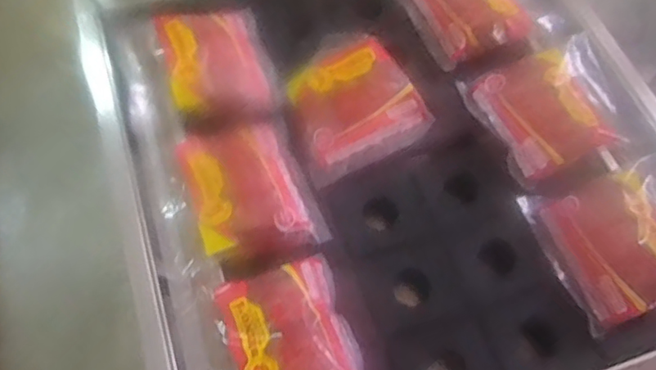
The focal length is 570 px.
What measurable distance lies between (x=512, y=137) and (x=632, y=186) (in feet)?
0.42

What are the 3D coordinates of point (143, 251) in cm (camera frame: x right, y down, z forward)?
(-17.0, 6.2, 53.0)

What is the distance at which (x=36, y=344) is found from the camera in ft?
4.40

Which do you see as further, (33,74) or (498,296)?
(33,74)

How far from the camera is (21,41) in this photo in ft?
5.49

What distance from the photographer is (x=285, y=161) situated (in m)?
0.59

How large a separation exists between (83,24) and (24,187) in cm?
102.1

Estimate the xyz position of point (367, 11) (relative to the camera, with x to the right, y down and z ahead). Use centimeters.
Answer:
(5.0, -22.1, 73.0)

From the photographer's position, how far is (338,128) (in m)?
0.61

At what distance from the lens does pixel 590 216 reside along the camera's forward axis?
0.56 m

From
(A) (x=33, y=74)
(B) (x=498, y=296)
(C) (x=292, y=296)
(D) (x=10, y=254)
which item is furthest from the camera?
(A) (x=33, y=74)

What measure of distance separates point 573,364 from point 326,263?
25.0 cm

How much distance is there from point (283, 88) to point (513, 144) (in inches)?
9.88

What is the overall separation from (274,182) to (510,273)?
254 millimetres

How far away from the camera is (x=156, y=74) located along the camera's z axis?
25.38 inches

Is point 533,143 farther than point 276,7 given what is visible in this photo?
No

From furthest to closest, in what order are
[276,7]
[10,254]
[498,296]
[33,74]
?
[33,74]
[10,254]
[276,7]
[498,296]

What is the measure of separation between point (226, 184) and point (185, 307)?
0.12 m

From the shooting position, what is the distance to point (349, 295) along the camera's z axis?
1.816ft

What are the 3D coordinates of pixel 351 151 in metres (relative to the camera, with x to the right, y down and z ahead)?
(0.025, -0.036, 0.606)

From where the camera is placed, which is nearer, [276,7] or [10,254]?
[276,7]

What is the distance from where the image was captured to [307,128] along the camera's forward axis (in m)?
0.61

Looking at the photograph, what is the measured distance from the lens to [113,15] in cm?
66.9
